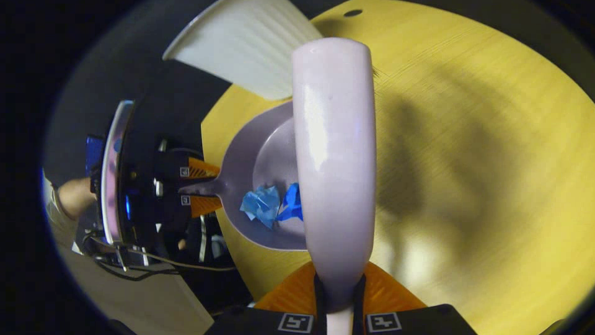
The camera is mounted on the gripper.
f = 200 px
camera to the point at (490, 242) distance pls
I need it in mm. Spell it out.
One hundred twenty-nine millimetres
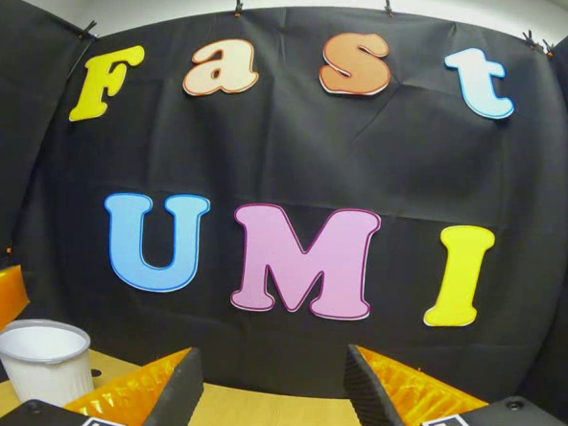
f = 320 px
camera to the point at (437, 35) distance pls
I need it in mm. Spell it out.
Five hundred forty-four millimetres
